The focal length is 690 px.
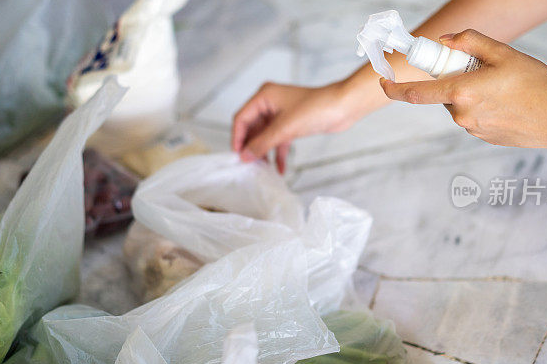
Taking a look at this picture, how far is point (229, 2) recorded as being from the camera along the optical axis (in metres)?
1.79

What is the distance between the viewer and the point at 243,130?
114 cm

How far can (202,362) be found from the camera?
0.81 meters

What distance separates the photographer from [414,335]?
41.0 inches

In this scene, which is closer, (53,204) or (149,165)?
(53,204)

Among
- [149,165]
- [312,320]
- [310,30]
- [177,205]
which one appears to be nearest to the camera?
[312,320]

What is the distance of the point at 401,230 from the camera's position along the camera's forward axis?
4.05ft

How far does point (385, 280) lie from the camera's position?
115 centimetres

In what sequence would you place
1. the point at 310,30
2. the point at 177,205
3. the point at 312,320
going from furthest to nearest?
the point at 310,30, the point at 177,205, the point at 312,320

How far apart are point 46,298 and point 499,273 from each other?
27.9 inches

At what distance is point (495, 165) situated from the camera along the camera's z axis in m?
1.34

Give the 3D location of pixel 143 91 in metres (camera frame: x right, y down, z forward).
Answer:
(-0.24, -0.17, 1.26)

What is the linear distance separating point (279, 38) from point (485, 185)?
25.5 inches

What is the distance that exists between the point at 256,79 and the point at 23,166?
0.54 meters

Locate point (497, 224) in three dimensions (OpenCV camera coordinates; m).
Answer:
(0.40, 0.08, 1.22)

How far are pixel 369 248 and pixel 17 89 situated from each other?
2.46ft

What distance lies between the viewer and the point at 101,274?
1.15 meters

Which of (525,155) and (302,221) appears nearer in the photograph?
(302,221)

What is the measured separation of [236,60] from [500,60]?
3.15 feet

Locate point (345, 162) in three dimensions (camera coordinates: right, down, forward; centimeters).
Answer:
(14, -4, 138)

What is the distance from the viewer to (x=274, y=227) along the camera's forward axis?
99 cm

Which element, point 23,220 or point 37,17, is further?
point 37,17

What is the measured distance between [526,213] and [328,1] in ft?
2.74
